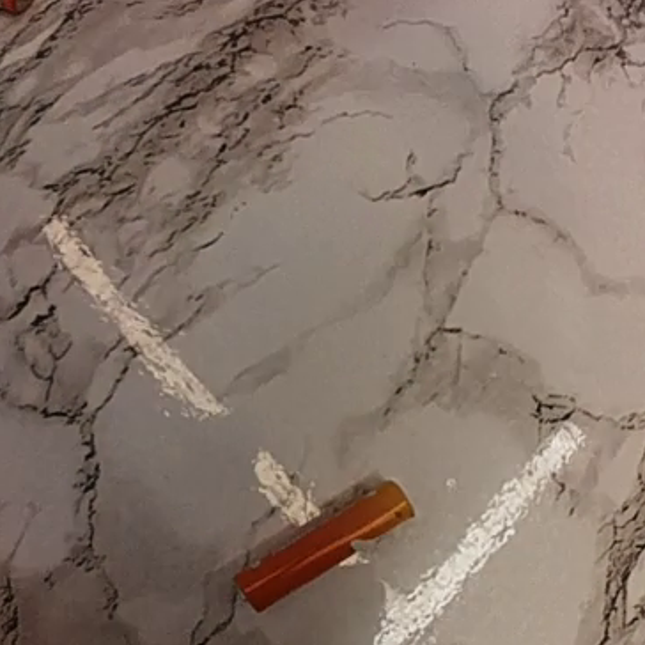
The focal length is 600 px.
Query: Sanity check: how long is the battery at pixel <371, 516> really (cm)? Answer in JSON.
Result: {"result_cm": 4.2}
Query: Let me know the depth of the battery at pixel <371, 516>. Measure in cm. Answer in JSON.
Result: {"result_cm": 13.2}
